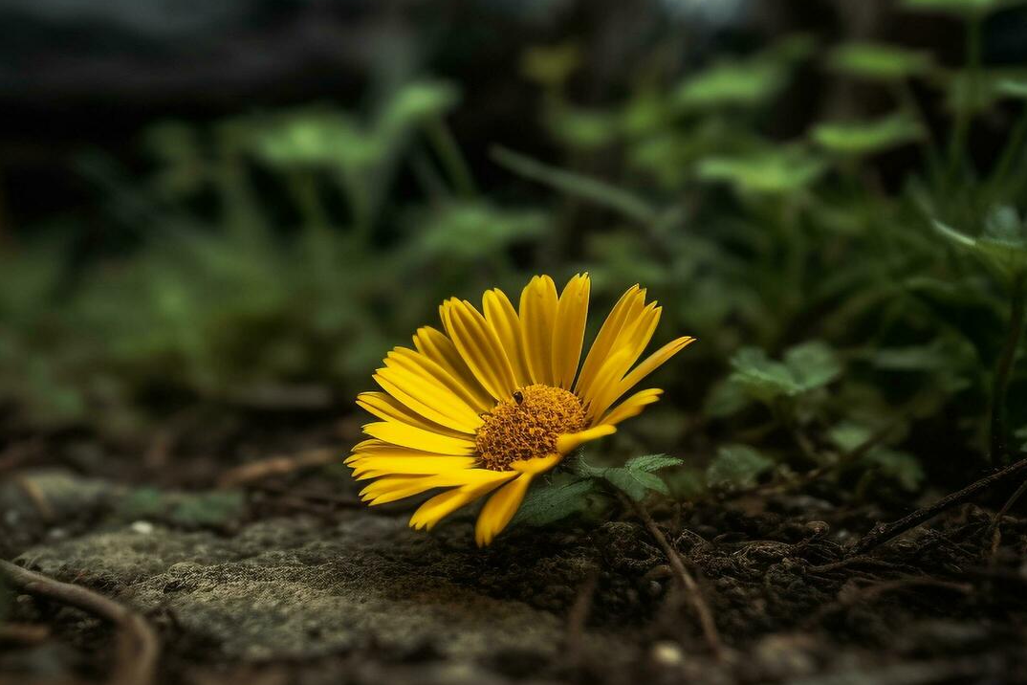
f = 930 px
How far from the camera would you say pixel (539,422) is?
5.8 in

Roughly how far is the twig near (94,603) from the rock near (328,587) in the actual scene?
1.3 in

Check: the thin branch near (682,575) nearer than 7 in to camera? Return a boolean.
True

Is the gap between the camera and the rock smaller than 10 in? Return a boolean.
True

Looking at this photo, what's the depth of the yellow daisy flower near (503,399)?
6.2 in

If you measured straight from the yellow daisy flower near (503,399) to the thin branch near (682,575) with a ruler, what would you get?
1.8 in

